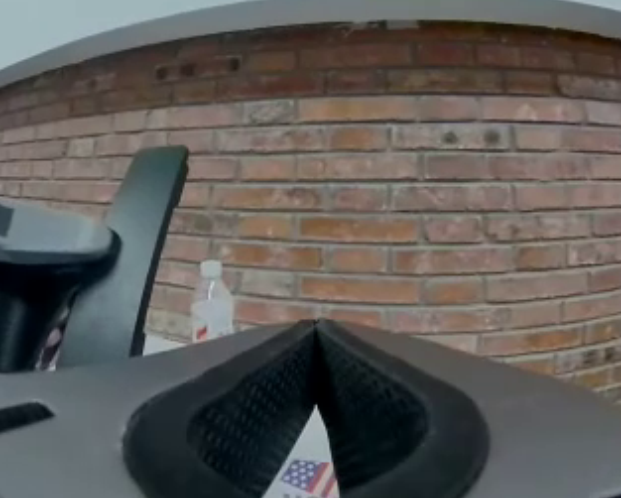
Of the spot at (459, 4) and the spot at (564, 125), the camera is closer to the spot at (459, 4).
Of the spot at (425, 6) and the spot at (36, 185), the camera is closer to the spot at (425, 6).
Of the spot at (78, 173) and the spot at (461, 112), the camera is closer to the spot at (461, 112).
The direct distance between the spot at (54, 163) and the spot at (461, 112) works out to 106cm.
Straight-line distance, the spot at (36, 185) to the spot at (78, 173): 21cm.
The range from the camera to the spot at (54, 163) is 69cm.
